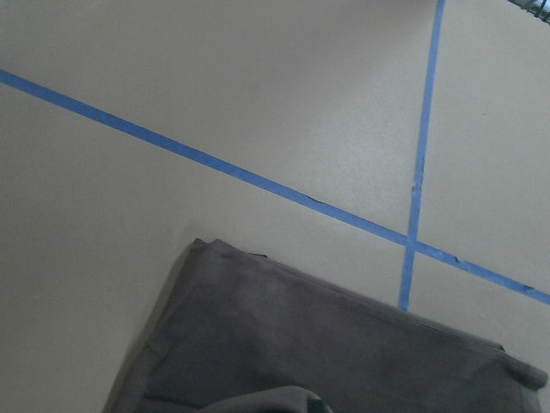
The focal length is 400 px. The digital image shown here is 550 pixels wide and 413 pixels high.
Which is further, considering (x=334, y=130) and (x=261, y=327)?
(x=334, y=130)

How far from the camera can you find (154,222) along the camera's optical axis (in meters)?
0.295

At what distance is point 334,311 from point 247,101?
194mm

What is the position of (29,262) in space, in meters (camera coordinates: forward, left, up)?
(0.261, 0.161, -0.035)

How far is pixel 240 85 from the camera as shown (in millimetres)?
361

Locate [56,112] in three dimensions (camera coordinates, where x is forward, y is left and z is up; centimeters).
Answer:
(30.1, 16.5, 7.3)

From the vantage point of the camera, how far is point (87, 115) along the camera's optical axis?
307 millimetres

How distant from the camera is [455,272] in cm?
36.2

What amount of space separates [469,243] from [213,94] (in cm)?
27.4

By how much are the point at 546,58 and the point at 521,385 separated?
0.423m

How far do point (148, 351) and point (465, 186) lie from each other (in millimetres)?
329

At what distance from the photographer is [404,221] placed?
1.196 ft

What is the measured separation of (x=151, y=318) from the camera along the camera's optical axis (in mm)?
272

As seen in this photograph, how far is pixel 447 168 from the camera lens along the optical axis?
15.87 inches

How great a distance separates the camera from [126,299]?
272 mm

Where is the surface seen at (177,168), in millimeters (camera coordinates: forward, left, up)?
(315, 77, 32)

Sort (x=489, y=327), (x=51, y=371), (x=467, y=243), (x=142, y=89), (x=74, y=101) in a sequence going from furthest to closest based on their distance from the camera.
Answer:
(x=467, y=243) > (x=489, y=327) > (x=142, y=89) > (x=74, y=101) > (x=51, y=371)

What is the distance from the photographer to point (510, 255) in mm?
389

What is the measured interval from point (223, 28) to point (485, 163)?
30.1 centimetres

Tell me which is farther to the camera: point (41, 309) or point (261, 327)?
point (261, 327)

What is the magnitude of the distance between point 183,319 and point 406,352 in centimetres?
17.8

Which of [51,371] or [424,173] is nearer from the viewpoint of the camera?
[51,371]

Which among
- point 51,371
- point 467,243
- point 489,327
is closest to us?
point 51,371
